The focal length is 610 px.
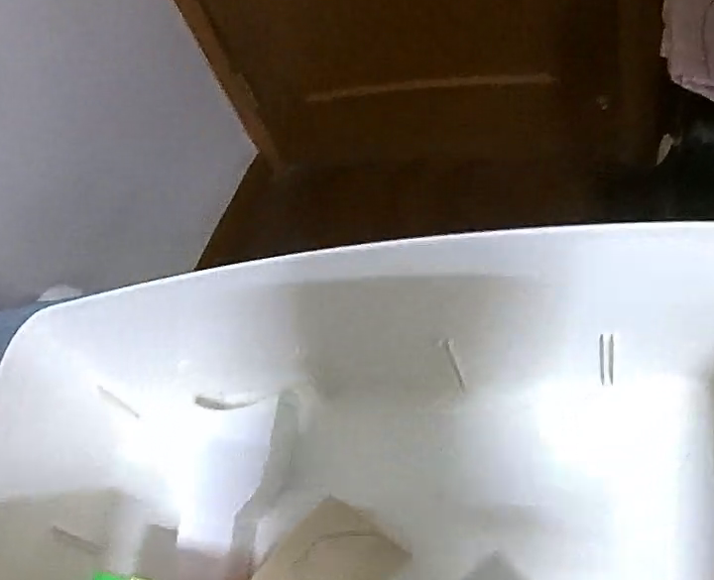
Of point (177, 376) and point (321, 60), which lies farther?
point (321, 60)

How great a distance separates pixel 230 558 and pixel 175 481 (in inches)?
2.24

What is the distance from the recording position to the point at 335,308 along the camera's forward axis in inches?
8.43

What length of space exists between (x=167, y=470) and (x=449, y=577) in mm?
146

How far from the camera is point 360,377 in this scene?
24.7 cm

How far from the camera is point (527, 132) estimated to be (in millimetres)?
1231

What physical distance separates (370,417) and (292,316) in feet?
0.193

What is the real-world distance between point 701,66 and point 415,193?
72.2 cm

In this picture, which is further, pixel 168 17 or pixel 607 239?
pixel 168 17

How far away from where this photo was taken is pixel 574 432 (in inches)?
8.45

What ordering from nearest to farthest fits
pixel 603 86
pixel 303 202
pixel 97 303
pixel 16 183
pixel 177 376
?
pixel 97 303
pixel 177 376
pixel 16 183
pixel 603 86
pixel 303 202

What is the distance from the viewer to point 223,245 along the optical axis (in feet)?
4.468

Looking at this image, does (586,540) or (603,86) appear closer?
(586,540)

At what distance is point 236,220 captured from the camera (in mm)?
1400

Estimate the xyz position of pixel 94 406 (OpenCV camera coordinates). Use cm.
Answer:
(-12.9, 4.8, 27.6)

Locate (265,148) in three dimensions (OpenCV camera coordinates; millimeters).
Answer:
(-231, -354, 1476)

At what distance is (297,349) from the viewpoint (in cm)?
24.0

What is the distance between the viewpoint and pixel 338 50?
120.6 centimetres

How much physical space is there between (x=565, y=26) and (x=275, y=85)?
0.625 metres

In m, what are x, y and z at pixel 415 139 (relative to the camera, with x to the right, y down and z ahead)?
(0.115, -0.340, 1.345)

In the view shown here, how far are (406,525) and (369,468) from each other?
2.9cm

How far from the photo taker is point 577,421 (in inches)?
8.52

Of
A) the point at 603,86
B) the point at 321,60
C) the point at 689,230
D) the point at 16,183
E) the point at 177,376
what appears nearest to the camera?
the point at 689,230
